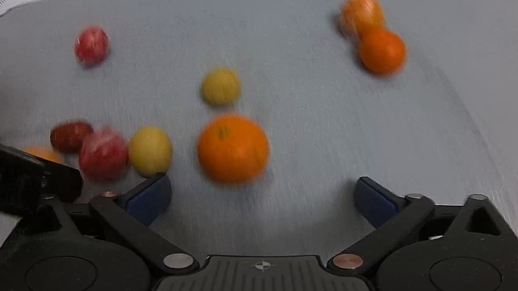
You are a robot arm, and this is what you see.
Measured from the camera, the large orange at x=233, y=148 is 0.138m away.
Width-wise, the large orange at x=233, y=148 comes in at 0.037m.
The straight-line distance between the grey table at x=440, y=122 and the large orange at x=233, y=148 is 0.145m.
